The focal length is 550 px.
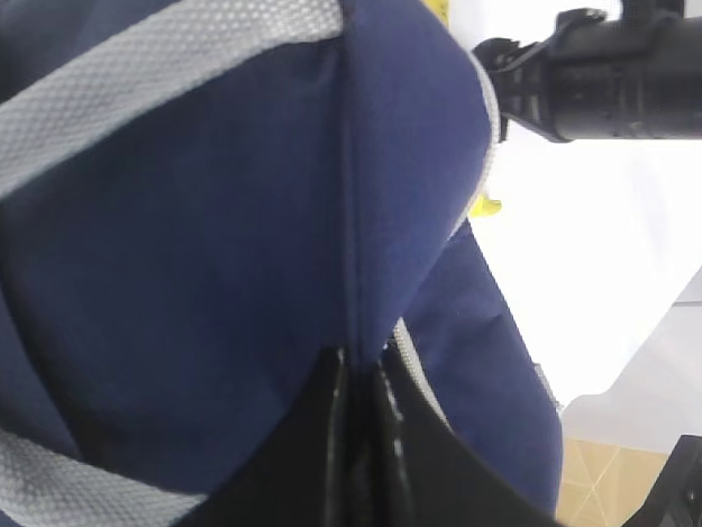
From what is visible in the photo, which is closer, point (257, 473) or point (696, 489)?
point (257, 473)

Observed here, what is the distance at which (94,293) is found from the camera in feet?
0.43

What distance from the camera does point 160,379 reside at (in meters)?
0.13

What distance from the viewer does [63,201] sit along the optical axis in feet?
0.42

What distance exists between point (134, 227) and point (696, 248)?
69.8cm

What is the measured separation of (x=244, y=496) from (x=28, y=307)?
88 mm

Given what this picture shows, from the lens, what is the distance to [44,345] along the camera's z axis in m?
0.13

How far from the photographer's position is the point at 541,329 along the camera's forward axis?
0.47m

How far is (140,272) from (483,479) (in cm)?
9.4

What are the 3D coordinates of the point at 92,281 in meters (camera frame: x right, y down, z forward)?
(-0.061, 0.004, 0.132)

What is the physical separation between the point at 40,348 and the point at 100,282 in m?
0.02

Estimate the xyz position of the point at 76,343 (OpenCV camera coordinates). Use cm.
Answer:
(-6.4, 1.9, 13.1)

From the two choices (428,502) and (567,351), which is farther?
(567,351)

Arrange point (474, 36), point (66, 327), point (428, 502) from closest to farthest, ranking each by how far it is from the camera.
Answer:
point (428, 502) < point (66, 327) < point (474, 36)

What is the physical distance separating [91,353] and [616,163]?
560mm

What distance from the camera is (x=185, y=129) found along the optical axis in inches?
5.17

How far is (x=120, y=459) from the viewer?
0.434ft

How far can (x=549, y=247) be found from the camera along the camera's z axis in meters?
0.48

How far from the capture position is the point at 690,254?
0.65 m

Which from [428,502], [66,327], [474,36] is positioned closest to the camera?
[428,502]

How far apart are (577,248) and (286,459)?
486 mm

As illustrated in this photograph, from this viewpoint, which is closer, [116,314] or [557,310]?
[116,314]

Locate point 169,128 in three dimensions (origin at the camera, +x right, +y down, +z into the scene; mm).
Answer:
(-43, -32, 130)
